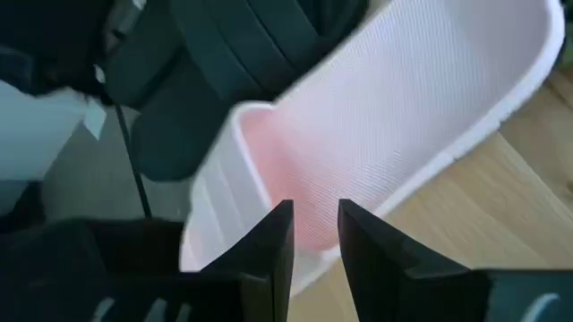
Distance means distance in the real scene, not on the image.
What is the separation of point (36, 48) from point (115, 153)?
2101 mm

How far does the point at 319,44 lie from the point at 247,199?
0.098 meters

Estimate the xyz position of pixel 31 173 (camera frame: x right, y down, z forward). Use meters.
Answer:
(-2.670, 0.131, 2.951)

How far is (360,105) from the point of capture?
15.0 cm

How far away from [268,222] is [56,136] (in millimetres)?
3511

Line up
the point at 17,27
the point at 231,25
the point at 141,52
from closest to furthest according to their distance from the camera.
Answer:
the point at 231,25, the point at 141,52, the point at 17,27

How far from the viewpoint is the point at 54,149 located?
112.48 inches

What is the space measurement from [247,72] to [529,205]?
0.160 m

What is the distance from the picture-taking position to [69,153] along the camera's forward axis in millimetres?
2860

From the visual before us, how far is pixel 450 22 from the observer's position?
13.1 cm

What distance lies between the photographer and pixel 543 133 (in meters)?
0.243

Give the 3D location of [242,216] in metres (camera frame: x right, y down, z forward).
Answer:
(-0.022, 0.025, 0.131)

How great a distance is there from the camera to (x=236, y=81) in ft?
0.579

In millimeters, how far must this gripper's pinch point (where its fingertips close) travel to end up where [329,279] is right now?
92

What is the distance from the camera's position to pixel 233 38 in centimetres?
17.1

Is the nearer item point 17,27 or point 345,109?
point 345,109

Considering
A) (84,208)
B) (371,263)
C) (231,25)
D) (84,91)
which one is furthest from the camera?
(84,208)

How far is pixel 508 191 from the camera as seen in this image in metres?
0.136

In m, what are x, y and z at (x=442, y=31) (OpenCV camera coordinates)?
(0.070, -0.060, 0.134)

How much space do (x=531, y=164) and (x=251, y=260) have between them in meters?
0.283

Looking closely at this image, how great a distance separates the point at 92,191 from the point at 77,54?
2.412 meters

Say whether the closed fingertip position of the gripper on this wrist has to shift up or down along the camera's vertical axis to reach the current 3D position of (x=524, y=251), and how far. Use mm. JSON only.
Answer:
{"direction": "down", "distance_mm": 23}

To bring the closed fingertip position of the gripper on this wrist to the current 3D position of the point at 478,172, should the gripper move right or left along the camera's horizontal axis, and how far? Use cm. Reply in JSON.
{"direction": "right", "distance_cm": 8.3}

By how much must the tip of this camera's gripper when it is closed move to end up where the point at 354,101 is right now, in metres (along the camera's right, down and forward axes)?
(0.022, -0.049, 0.040)

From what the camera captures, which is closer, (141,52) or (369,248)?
(369,248)

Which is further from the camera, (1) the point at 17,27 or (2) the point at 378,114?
(1) the point at 17,27

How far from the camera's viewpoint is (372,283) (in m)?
0.072
